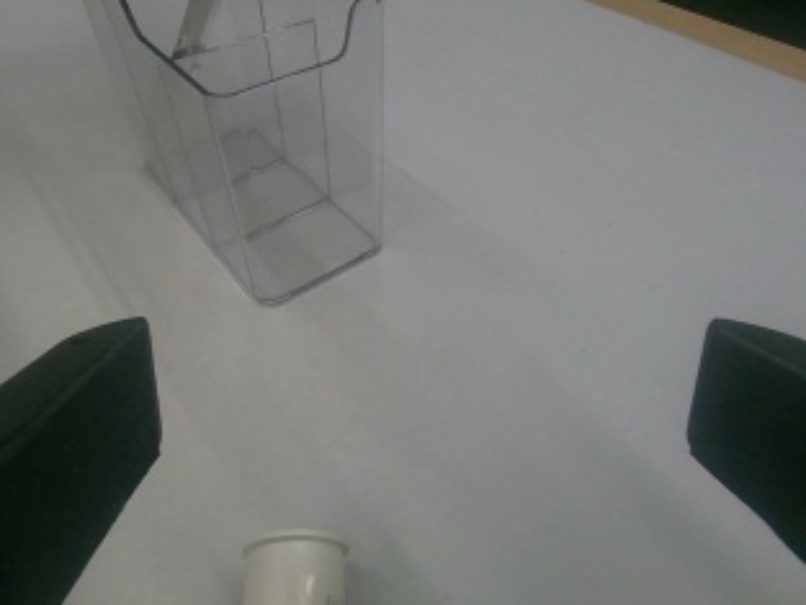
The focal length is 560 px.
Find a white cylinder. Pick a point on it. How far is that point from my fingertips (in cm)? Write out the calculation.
Where the fingertips would meet: pixel (406, 333), depth ≈ 11.2 cm
White cylinder: pixel (297, 557), depth ≈ 13.0 cm
Forward = object depth - fingertip depth = 13.0 - 11.2 = 1.8 cm
Right of the fingertips ≈ -2.4 cm
Down from the fingertips ≈ 5.3 cm
Straight-line distance = sqrt(forward^2 + right^2 + down^2) = sqrt(1.8^2 + (-2.4)^2 + 5.3^2) = 6.1 cm
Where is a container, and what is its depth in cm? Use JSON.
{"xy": [248, 68], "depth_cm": 19.5}
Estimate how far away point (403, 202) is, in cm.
26.1
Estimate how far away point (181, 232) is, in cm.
24.7
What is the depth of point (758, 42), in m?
0.417
